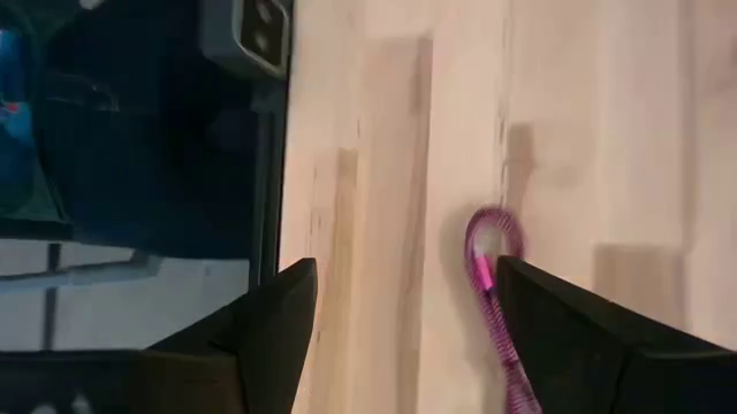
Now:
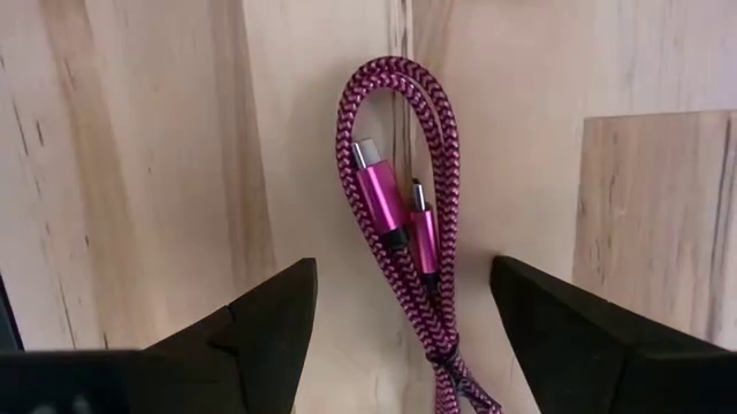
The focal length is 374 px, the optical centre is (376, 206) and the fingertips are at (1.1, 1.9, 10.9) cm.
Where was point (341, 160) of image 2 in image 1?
[466, 251]
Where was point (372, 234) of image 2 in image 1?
[478, 289]
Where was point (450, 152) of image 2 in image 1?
[521, 254]
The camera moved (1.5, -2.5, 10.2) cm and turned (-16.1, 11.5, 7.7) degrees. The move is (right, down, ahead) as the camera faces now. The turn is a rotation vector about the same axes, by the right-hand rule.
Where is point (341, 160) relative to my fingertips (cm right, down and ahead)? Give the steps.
Match in image 1: (466, 251)
Lens distortion: small
Without the rotation = (466, 251) rotated by (16.1, -11.5, -7.7) degrees = (388, 138)
Disparity in x = 388 - 341 = 47 px
Pixels from centre = 388 - 376 = 12 px
Depth = (focal length × move right - pixels from centre × move ahead) / disparity = (374 × 1.5 - 12 × 10.2) / 47 = (561 - 122.4) / 47 = 438.6 / 47 = 9.3 cm
Right of the camera = (x - centre x) × depth / focal length = (341 - 376) × 9.3 / 374 = -0.9 cm
Down from the camera = (y - centre y) × depth / focal length = (160 - 206) × 9.3 / 374 = -1.1 cm
From the fingertips = (right, down, depth) - fingertips = (-0.9, -1.1, 9.3) - (1.1, 1.9, 10.9) = (-2.0, -3.0, -1.6) cm
Would the fingertips close on that exact spot? no
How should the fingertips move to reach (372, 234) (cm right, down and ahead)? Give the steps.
Match in image 1: (478, 289)
Lens distortion: small
Without the rotation = (478, 289) rotated by (16.1, -11.5, -7.7) degrees = (402, 173)
Disparity in y = 173 - 234 = -61 px
Pixels from centre = 173 - 206 = -33 px
Depth = (focal length × move down - pixels from centre × move ahead) / disparity = (374 × (-2.5) - (-33) × 10.2) / (-61) = (-935 - (-336.6)) / (-61) = -598.4 / (-61) = 9.8 cm
Right of the camera = (x - centre x) × depth / focal length = (372 - 376) × 9.8 / 374 = -0.1 cm
Down from the camera = (y - centre y) × depth / focal length = (234 - 206) × 9.8 / 374 = 0.7 cm
From the fingertips = (right, down, depth) - fingertips = (-0.1, 0.7, 9.8) - (1.1, 1.9, 10.9) = (-1.2, -1.2, -1.1) cm
Would the fingertips close on that exact spot? maybe
